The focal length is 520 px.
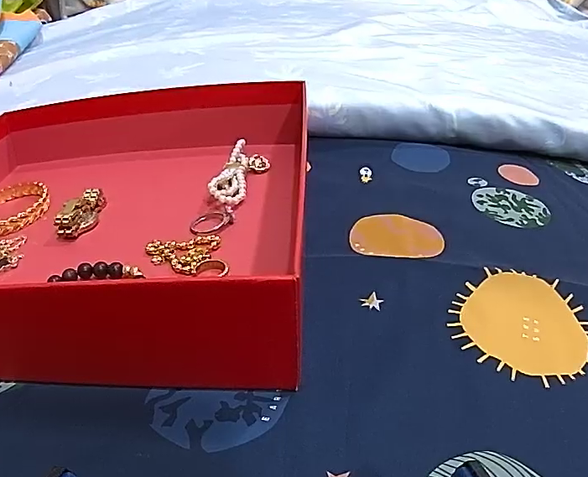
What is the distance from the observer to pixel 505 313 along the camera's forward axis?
215 mm

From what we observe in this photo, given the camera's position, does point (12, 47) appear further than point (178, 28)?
No

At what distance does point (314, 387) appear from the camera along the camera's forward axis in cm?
18.0

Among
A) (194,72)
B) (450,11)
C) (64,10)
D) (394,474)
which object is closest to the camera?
(394,474)

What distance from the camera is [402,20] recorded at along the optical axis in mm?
707

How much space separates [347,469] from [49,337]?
0.11 m

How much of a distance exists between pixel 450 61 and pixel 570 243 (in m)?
0.30

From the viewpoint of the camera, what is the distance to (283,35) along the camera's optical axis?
0.58m

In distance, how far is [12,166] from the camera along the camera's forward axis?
37.2 centimetres

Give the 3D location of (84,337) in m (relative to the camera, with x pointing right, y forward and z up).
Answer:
(-0.072, 0.166, -0.032)

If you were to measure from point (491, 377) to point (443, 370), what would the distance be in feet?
0.06

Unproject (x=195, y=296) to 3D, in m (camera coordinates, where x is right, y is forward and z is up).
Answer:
(-0.030, 0.156, -0.017)

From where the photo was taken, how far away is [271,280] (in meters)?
0.15

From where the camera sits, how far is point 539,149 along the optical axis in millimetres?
369

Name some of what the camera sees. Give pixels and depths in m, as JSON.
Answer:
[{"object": "pale blue blanket", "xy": [432, 57], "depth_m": 0.508}, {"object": "navy planet-print sheet", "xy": [557, 443], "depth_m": 0.155}]

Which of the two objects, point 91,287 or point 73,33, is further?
point 73,33

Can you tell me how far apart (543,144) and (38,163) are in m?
0.39

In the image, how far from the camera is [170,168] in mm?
348
